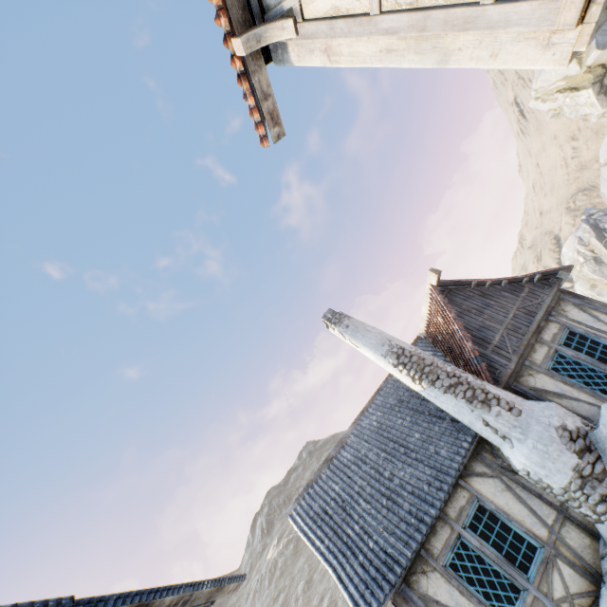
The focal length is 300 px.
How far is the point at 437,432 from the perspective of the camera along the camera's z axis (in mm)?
7988

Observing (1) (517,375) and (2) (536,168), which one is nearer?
(1) (517,375)

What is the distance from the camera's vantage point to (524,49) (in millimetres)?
2178

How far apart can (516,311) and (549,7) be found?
27.6 feet

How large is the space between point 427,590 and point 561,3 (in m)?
8.77

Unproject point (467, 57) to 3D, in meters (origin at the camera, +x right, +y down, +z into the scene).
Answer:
(1.31, -1.97, 2.43)

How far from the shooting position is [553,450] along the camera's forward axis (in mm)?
5945

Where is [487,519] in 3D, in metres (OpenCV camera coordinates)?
(4.00, 4.70, 6.61)

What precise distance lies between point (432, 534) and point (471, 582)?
96 centimetres

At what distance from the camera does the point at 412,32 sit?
248 centimetres

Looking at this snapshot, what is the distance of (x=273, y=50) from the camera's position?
3574 mm

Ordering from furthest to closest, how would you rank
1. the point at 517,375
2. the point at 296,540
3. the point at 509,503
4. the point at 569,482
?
1. the point at 296,540
2. the point at 517,375
3. the point at 509,503
4. the point at 569,482

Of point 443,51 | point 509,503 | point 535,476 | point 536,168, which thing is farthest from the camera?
point 536,168

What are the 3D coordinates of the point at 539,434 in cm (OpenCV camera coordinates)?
(480, 267, 618)

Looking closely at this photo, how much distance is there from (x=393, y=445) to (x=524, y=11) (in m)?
9.01

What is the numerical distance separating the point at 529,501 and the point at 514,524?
0.62 m

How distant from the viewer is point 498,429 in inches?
263

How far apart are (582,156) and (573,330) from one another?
5645 cm

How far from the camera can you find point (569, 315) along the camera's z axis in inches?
333

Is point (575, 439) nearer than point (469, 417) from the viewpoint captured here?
Yes

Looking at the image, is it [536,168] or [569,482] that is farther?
[536,168]

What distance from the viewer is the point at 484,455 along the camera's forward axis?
735cm

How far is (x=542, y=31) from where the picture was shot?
2059mm
